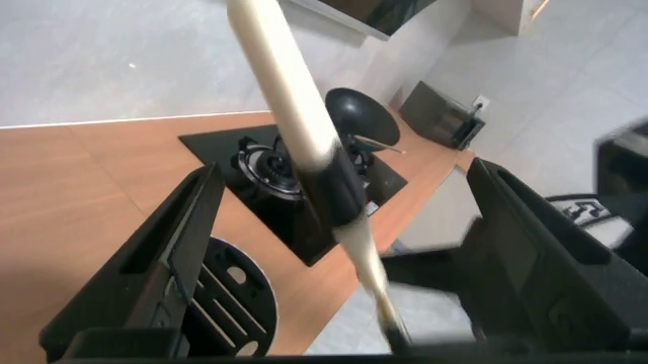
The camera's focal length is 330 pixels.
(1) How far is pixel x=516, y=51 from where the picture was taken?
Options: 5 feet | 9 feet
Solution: 5 feet
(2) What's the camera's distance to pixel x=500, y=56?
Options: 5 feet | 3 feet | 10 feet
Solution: 5 feet
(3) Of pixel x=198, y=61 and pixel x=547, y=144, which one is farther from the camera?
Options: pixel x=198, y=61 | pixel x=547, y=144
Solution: pixel x=547, y=144
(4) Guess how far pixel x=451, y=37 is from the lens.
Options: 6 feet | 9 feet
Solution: 6 feet
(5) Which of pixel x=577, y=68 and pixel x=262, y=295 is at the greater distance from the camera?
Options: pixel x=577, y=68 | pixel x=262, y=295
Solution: pixel x=577, y=68
